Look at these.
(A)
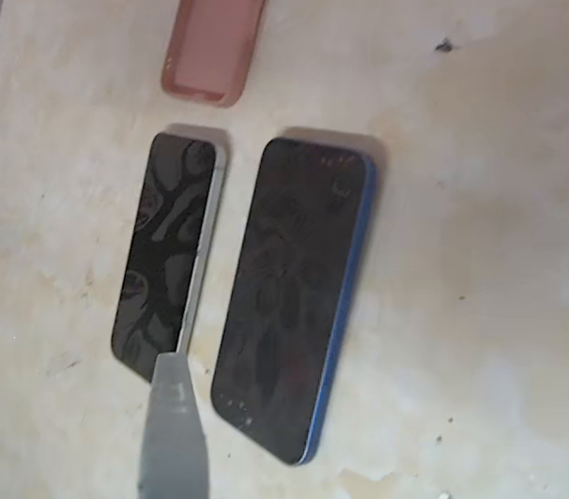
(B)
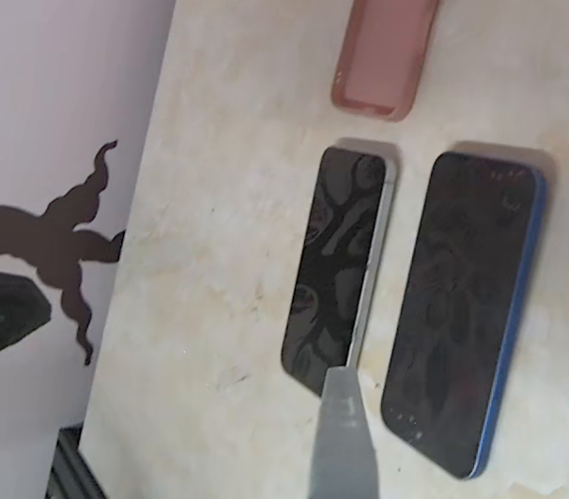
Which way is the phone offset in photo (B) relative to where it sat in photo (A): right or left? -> right
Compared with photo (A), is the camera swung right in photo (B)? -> no
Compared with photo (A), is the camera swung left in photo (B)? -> yes
